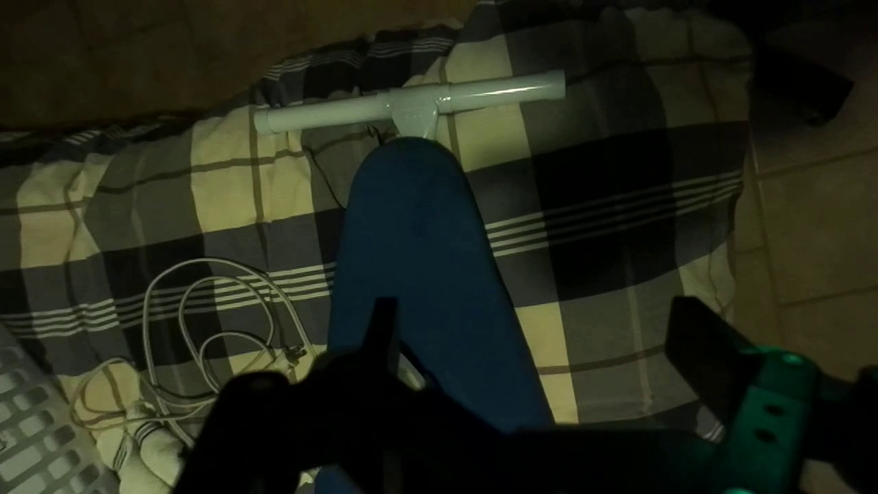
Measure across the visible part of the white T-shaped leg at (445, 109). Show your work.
Actual size ≈ 34.5 cm
Edge pixels: (258, 132), (563, 96)
Size in the image = √((563 - 258)² + (132 - 96)²) = 307 px
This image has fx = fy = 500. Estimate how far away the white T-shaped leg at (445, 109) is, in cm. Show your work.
Distance = focal length · actual size / size in the image = 500 · 34.5 / 307 = 56.2 cm
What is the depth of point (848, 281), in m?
1.086
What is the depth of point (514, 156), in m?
0.524
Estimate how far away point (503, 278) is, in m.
0.540
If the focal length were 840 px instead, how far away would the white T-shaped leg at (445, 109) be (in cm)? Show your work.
Distance = focal length · actual size / size in the image = 840 · 34.5 / 307 = 94.4 cm
